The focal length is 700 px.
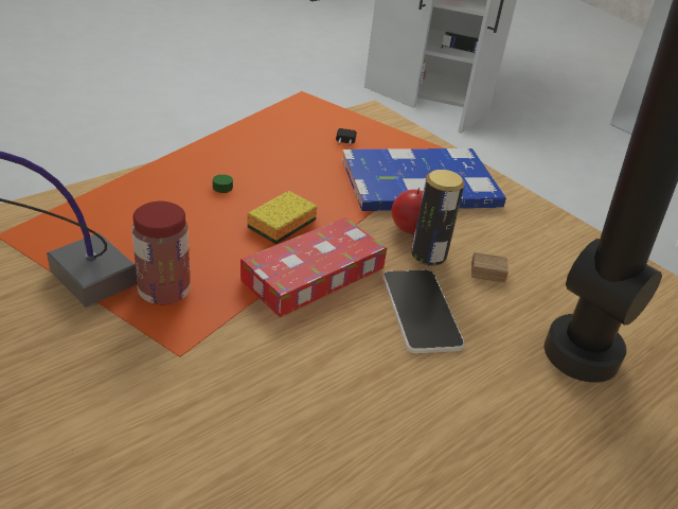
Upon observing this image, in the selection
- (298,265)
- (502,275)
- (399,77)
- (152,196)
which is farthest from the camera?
(399,77)

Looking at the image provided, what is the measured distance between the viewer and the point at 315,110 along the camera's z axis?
4.515ft

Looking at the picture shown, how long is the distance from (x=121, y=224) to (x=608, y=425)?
27.71 inches

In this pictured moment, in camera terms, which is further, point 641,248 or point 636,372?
point 636,372

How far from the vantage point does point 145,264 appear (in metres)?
0.847

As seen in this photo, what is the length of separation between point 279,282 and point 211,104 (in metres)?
1.996

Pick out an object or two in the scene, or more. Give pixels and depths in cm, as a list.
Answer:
- plug (345,136): 127.4 cm
- can (436,216): 95.9 cm
- cap (222,183): 110.2 cm
- phone (422,312): 91.8 cm

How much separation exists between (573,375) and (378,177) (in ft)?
1.530

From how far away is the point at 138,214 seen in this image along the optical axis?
83.5 centimetres

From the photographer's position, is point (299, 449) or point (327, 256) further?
point (327, 256)

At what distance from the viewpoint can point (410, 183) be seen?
1.153 metres

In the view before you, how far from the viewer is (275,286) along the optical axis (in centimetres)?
88.2

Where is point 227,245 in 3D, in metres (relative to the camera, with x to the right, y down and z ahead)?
(-0.160, -0.013, 1.002)

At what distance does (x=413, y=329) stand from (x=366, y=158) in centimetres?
41.2

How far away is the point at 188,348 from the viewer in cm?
83.5

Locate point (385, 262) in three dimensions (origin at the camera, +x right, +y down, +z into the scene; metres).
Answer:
(0.066, 0.011, 1.010)

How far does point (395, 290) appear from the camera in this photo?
949 millimetres

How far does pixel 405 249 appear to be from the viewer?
1.039 m
